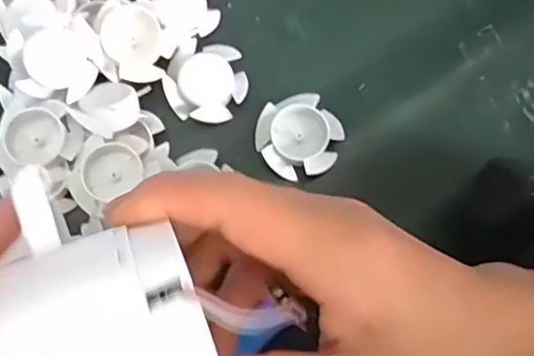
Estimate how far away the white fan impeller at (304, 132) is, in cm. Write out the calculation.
Opposite edges: (254, 137), (344, 137)
True span ≈ 4.5 cm
Span in pixels = 344 − 254 = 90 px
Focal length ≈ 590 px
Depth = focal length × true span ÷ span in pixels = 590 × 4.5 ÷ 90 = 29.5 cm
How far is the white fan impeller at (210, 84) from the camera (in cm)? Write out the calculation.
Opposite edges: (162, 84), (248, 84)
True span ≈ 4.4 cm
Span in pixels = 248 − 162 = 86 px
Depth = focal length × true span ÷ span in pixels = 590 × 4.4 ÷ 86 = 30.2 cm
